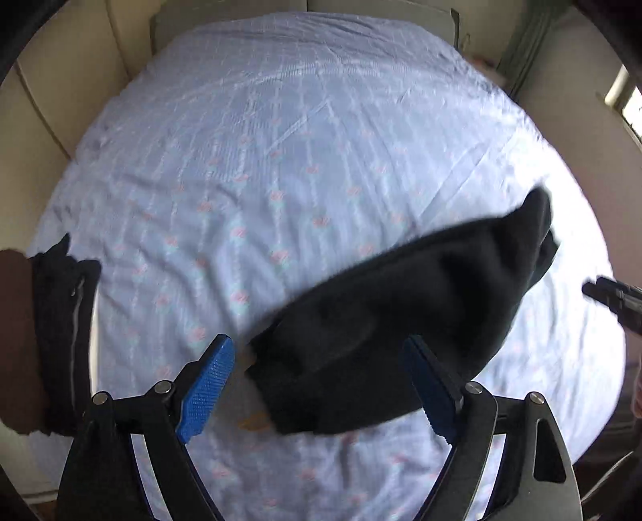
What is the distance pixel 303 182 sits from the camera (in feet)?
1.038

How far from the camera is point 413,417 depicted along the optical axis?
22.0 cm

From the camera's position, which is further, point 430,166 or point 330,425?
point 430,166

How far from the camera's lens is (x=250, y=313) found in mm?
254

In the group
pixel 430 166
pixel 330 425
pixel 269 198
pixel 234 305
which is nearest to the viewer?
pixel 330 425

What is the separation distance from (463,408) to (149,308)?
0.318m

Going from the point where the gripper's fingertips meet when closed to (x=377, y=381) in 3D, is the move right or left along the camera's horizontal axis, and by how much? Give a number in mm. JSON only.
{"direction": "right", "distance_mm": 54}

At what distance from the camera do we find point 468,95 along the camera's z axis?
0.506 metres

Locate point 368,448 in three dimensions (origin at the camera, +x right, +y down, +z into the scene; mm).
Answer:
(55, 189, 208)

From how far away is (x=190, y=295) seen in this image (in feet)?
0.845

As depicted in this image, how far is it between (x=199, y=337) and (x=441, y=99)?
727mm

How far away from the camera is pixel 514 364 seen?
0.239 metres

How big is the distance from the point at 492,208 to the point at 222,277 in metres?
0.426

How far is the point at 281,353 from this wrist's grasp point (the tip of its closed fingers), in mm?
94

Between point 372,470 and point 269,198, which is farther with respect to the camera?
point 269,198

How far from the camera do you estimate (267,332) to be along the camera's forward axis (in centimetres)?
23.8

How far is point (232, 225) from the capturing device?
29.1 cm

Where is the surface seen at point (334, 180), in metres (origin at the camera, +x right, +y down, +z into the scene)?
(0.024, -0.126, 0.320)

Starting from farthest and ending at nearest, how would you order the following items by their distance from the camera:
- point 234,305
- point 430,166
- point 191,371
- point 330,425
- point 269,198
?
point 430,166, point 269,198, point 234,305, point 330,425, point 191,371

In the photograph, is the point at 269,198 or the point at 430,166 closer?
the point at 269,198

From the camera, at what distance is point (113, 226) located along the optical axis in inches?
11.36

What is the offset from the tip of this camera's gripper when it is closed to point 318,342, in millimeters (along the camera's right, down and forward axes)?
(2, 28, 81)

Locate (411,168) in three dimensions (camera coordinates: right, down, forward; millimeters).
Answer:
(148, -162, 339)

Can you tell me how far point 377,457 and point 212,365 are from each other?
0.228 metres

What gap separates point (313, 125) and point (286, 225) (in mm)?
205

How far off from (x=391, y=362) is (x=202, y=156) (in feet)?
1.290

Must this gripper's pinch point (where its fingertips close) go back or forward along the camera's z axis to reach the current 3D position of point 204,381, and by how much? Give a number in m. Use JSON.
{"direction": "back", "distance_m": 0.051}
